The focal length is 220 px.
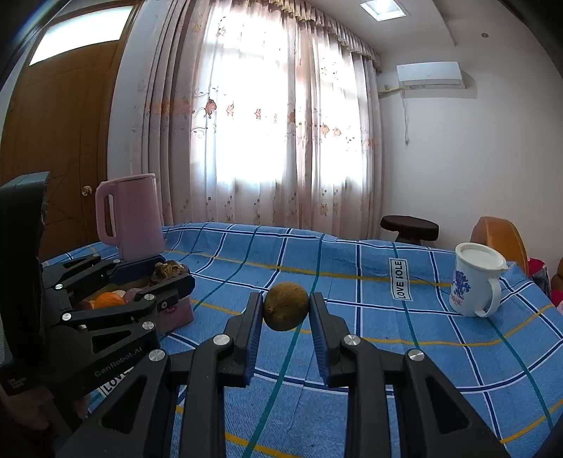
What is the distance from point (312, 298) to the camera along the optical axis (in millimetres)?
110

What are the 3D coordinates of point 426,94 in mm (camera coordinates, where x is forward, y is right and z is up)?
(1599, 1600, 1659)

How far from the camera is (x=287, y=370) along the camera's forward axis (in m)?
0.192

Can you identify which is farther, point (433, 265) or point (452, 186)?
point (452, 186)

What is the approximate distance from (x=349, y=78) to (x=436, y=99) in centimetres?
102.2

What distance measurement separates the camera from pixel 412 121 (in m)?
1.859

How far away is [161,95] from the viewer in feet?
2.627

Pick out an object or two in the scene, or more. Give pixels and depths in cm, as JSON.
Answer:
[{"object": "small brown-green round fruit", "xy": [285, 310], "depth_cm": 10.8}, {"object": "mangosteen", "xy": [168, 271], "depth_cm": 15.9}, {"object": "box", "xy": [176, 311], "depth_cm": 24.1}]

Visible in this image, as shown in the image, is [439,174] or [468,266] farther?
[439,174]

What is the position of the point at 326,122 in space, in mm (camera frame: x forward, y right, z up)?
(1587, 351, 1001)

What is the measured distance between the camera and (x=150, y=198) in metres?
0.463

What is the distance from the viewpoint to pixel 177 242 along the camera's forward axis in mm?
546

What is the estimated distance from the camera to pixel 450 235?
5.911ft

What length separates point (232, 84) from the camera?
1.047 meters

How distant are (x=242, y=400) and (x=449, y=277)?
0.389 metres

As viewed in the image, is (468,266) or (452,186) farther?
(452,186)

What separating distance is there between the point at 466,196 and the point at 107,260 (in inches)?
100.07

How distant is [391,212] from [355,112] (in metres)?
1.206
